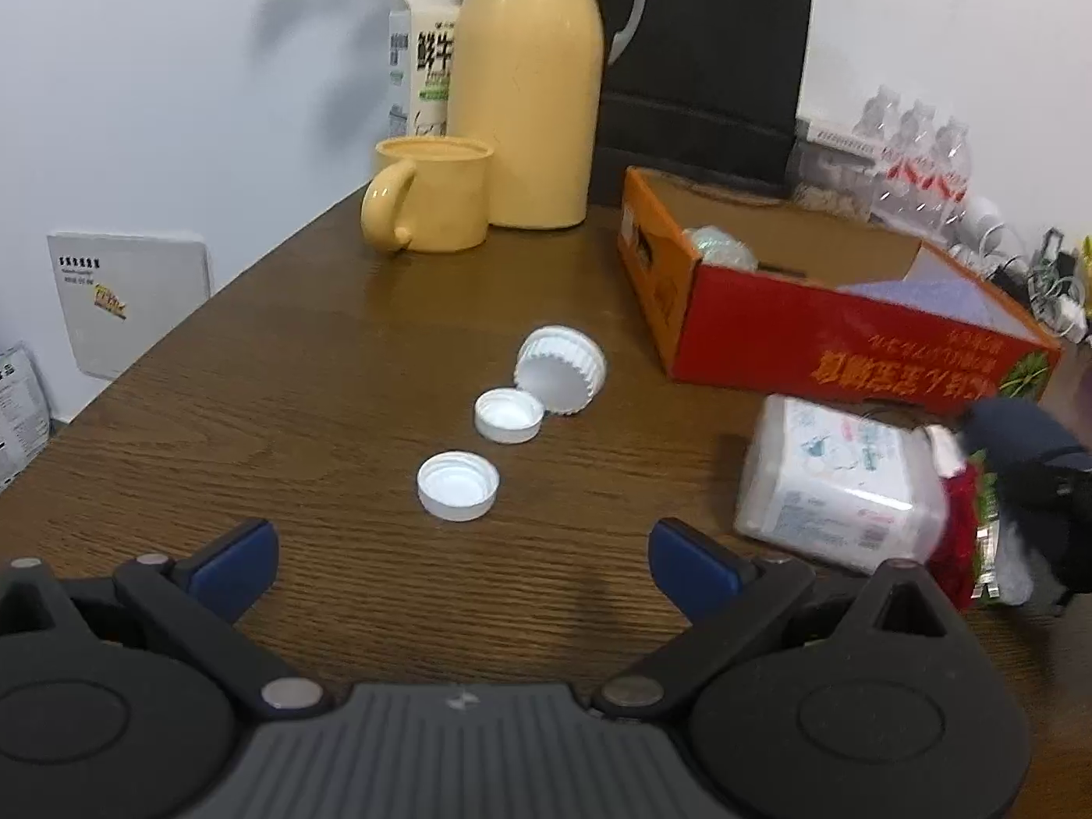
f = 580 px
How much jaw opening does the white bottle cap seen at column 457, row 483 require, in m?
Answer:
About 0.030 m.
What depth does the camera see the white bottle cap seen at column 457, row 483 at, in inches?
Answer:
About 8.5 in.
